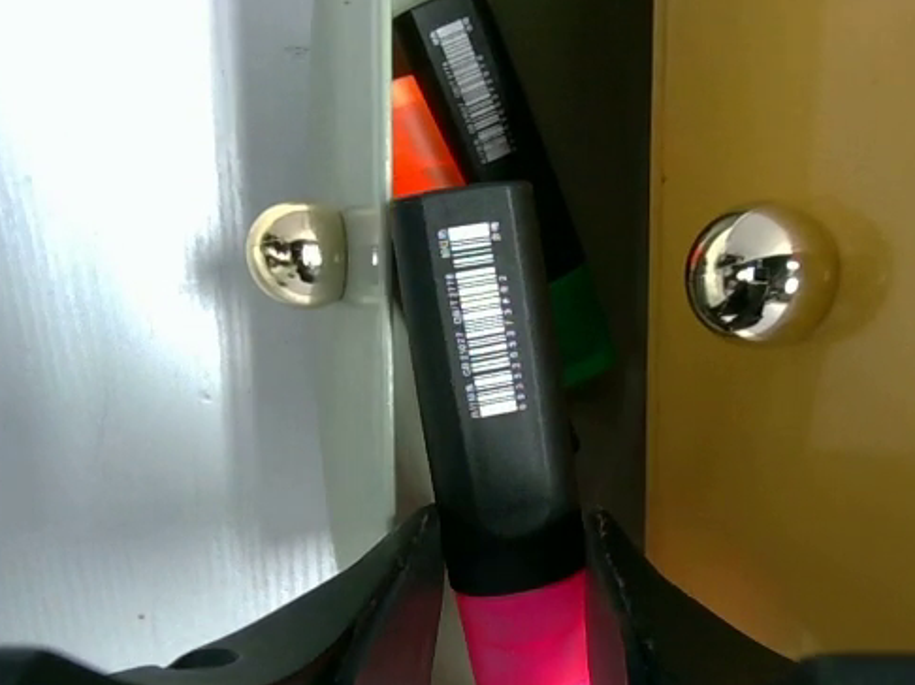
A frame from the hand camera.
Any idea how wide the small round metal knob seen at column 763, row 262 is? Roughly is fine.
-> 2 cm
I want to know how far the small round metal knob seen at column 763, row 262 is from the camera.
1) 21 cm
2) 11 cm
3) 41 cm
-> 2
